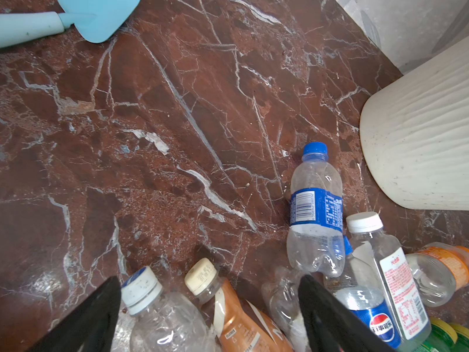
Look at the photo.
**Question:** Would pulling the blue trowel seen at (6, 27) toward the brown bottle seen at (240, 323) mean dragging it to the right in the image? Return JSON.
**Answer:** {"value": "yes"}

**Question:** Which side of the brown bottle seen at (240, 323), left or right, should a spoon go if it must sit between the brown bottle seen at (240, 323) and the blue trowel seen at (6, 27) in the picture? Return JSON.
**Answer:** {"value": "left"}

